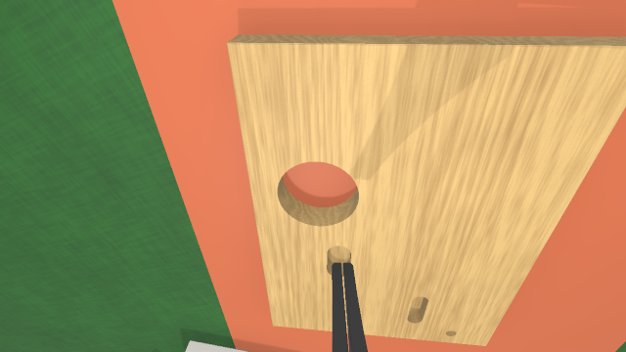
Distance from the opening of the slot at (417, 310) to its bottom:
1 centimetre
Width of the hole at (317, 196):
4 centimetres
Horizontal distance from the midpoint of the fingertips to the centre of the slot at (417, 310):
11 centimetres
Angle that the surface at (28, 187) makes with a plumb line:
90°
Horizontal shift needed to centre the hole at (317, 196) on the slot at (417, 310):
12 centimetres
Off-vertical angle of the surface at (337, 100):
90°
